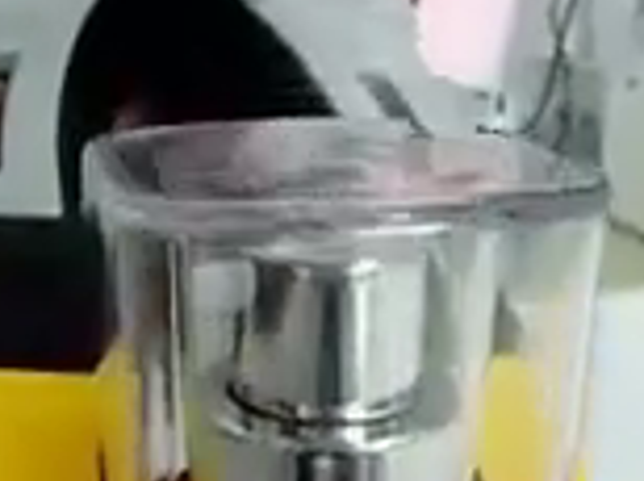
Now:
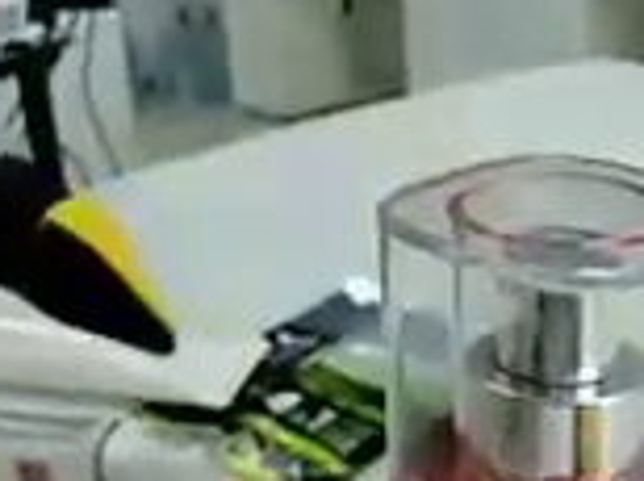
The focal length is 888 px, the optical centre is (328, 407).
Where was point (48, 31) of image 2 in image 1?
[516, 122]
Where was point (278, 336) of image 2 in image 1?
out of view
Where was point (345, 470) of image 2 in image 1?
out of view
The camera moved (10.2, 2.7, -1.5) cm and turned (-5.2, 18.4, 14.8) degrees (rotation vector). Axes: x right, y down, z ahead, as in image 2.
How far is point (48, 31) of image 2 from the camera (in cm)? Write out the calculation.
Match in image 1: (516, 122)
Lens distortion: too large to triangulate
Depth by eye ≈ 70.7 cm
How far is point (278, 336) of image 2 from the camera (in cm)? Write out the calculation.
Match in image 1: out of view, so can't triangulate
Depth by eye ≈ 43.6 cm
